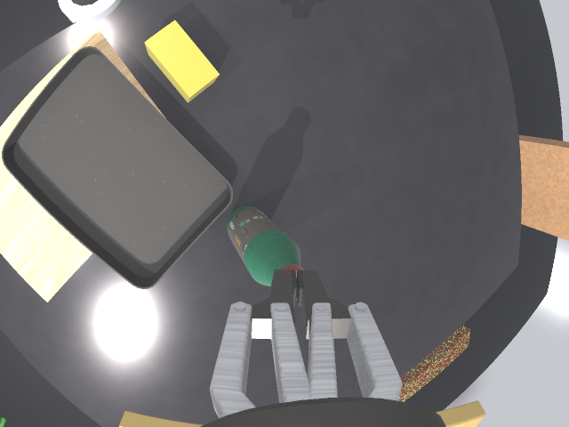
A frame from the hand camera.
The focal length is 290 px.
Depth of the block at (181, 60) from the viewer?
around 272 mm
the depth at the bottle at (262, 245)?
around 279 mm
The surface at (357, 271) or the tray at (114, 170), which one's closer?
the tray at (114, 170)
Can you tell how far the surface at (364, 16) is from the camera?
around 382 mm
